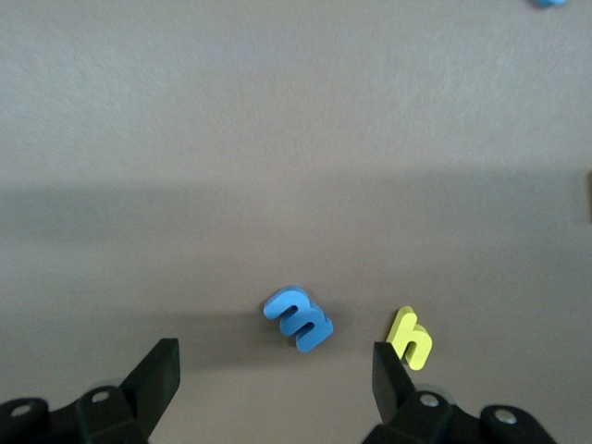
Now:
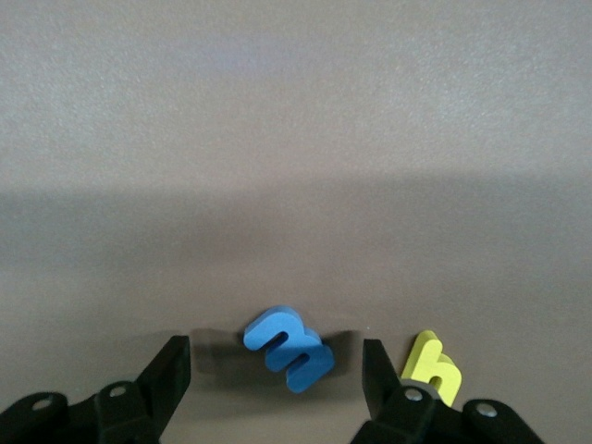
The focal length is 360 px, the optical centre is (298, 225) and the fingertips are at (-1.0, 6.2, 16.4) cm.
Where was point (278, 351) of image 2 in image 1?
[290, 320]
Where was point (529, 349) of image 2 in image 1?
[487, 321]
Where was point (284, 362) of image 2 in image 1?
[294, 328]
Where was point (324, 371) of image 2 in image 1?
[325, 336]
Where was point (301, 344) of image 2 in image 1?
[307, 315]
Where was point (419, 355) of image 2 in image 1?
[399, 325]
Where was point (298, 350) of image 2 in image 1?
[305, 319]
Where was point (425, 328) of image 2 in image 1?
[404, 305]
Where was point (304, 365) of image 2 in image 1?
[310, 332]
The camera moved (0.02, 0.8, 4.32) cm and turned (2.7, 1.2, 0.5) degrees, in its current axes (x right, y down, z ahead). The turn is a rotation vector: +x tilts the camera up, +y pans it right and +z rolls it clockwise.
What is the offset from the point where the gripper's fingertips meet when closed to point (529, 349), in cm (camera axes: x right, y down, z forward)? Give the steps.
Match in image 1: (487, 321)
Lens distortion: small
Without the rotation = (487, 321) rotated by (-2.7, -1.2, -0.5) degrees = (481, 337)
Shift in x = 481 - 529 = -48 px
Pixels from centre = 481 - 298 = 183 px
Depth = (focal length * move right - pixels from centre * move ahead) / shift = (360 * 0.02 - 183 * 4.32) / (-48) = (7.2 - 790.56) / (-48) = -783.36 / (-48) = 16.3 cm
Right of the camera ≈ 10.6 cm
Down from the camera ≈ 5.7 cm
Offset = (right, down, depth) - fingertips = (10.6, 5.7, 16.3) - (-1.0, 6.2, 16.4) = (11.6, -0.5, -0.1) cm
Between the fingers? no
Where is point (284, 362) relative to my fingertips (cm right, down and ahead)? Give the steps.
Match in image 1: (294, 328)
Lens distortion: small
Without the rotation = (294, 328) rotated by (-2.7, -1.2, -0.5) degrees = (287, 347)
Shift in y = 347 - 362 = -15 px
Pixels from centre = 347 - 225 = 122 px
Depth = (focal length * move down - pixels from centre * move ahead) / shift = (360 * 0.8 - 122 * 4.32) / (-15) = (288 - 527.04) / (-15) = -239.04 / (-15) = 15.9 cm
Right of the camera = (x - centre x) * depth / focal length = (284 - 298) * 15.9 / 360 = -0.6 cm
Down from the camera = (y - centre y) * depth / focal length = (362 - 225) * 15.9 / 360 = 6.1 cm
Offset = (right, down, depth) - fingertips = (-0.6, 6.1, 15.9) - (-1.0, 6.2, 16.4) = (0.4, -0.1, -0.5) cm
Between the fingers? yes
